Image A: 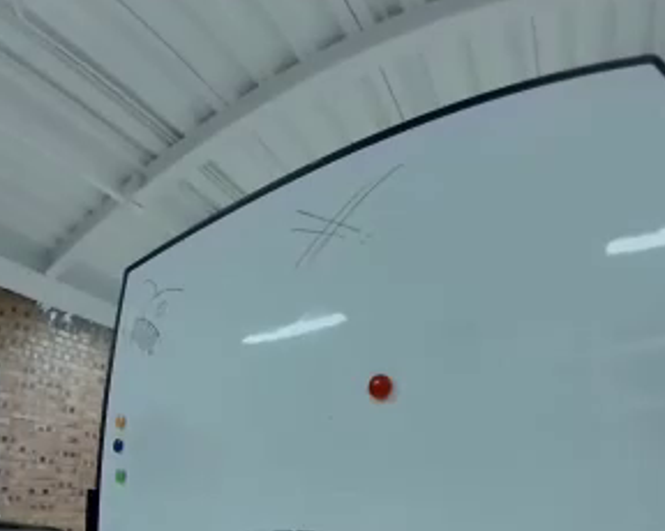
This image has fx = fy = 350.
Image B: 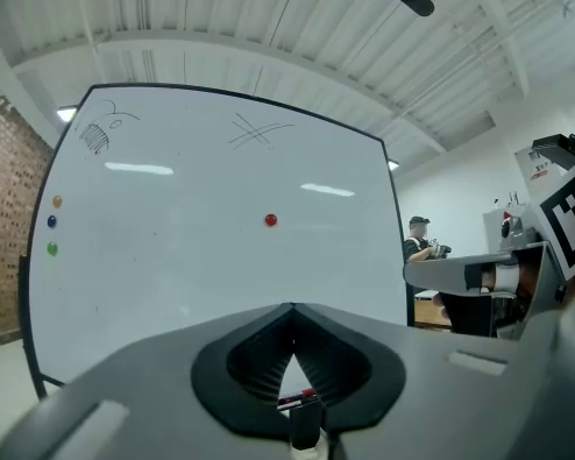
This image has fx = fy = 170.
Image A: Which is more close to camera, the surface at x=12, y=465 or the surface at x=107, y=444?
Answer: the surface at x=107, y=444
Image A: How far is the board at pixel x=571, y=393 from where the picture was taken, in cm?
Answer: 31 centimetres
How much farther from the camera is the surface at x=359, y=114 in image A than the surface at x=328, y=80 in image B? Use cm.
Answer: 61 centimetres
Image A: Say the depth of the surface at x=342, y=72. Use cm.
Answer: 166 centimetres
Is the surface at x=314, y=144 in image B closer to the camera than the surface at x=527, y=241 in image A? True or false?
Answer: false
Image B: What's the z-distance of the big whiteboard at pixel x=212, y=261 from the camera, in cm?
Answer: 38 centimetres
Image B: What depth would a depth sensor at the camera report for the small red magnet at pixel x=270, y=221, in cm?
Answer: 45 centimetres
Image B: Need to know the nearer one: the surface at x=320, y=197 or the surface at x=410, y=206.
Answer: the surface at x=320, y=197
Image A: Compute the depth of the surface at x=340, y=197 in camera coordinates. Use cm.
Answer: 60 centimetres
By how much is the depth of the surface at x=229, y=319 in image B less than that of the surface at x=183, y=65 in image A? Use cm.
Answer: 157 centimetres
